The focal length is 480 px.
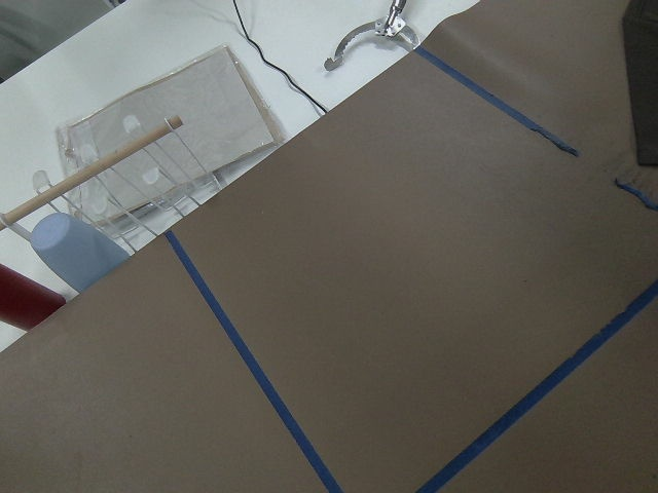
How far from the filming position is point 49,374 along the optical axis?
0.53 meters

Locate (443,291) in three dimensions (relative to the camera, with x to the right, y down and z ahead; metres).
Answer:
(0.114, 0.042, 0.478)

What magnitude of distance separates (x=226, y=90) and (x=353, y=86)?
22.0cm

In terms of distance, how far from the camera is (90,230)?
1.889 feet

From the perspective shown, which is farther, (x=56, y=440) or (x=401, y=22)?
(x=401, y=22)

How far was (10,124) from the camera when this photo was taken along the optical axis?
924mm

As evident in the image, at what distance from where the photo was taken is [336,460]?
42.8cm

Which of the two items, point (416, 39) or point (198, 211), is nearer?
point (198, 211)

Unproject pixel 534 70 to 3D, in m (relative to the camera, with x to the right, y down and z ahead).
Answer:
(0.247, -0.216, 0.576)

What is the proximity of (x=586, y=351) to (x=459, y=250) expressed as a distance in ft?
0.49

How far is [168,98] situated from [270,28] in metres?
0.23

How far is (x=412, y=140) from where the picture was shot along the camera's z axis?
0.57 metres

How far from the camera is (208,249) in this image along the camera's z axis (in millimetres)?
563

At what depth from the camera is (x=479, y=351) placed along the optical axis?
44.4 centimetres

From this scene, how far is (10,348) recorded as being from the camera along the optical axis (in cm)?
56.0

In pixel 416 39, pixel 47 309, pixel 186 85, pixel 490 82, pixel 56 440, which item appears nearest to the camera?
pixel 56 440

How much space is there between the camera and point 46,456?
490 millimetres

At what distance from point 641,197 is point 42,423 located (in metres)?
0.66

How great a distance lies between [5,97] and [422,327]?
0.98 m

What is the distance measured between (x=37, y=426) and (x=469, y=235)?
1.640ft

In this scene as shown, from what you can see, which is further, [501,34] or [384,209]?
[501,34]

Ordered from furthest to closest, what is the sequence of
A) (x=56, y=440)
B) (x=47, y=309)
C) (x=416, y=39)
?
1. (x=416, y=39)
2. (x=47, y=309)
3. (x=56, y=440)

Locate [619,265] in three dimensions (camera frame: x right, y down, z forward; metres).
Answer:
(0.274, 0.015, 0.451)
